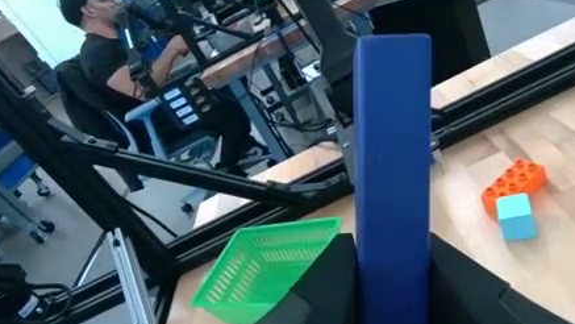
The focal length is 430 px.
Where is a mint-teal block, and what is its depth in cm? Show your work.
Location: (516, 220)
Endpoints: (512, 195), (520, 239)
Span in pixels = sqrt((520 - 512)^2 + (239 - 195)^2) = 45 px
True span: about 4.1 cm
Distance from the camera = focal length * true span / span in pixels = 430 * 4.1 / 45 = 39.2 cm
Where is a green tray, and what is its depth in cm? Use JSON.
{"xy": [270, 252], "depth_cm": 49.9}
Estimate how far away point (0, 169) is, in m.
3.269
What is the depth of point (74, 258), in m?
2.828
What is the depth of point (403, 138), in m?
0.082
